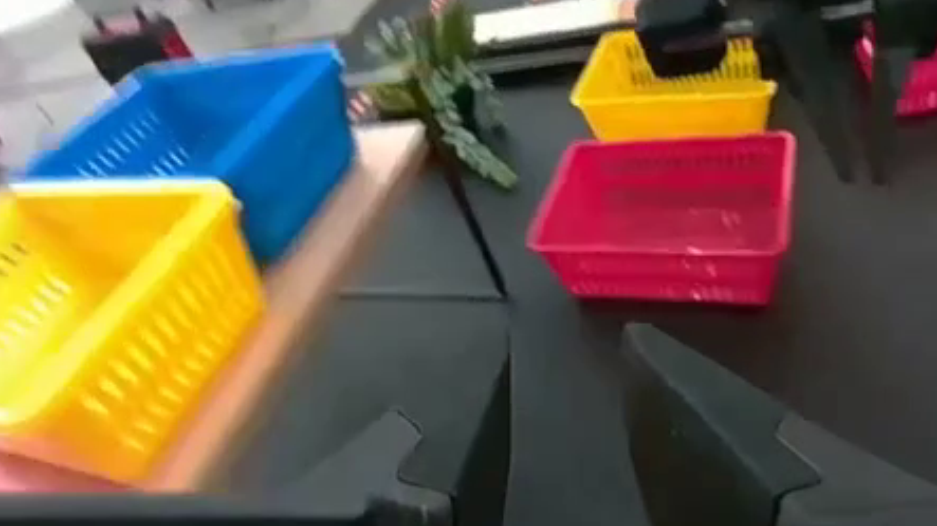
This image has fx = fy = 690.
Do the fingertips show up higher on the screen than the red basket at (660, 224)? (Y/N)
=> N
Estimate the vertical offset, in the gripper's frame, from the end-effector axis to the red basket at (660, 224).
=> 10.7 cm down
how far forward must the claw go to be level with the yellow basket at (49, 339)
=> 20.2 cm
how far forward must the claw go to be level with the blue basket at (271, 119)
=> 21.8 cm
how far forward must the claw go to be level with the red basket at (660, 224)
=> 36.7 cm
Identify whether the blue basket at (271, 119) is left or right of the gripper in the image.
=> left
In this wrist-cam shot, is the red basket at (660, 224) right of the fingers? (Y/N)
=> Y
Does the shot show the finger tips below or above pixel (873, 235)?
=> below
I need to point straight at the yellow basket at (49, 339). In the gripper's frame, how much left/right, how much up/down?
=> 23.8 cm to the left, 11.0 cm down
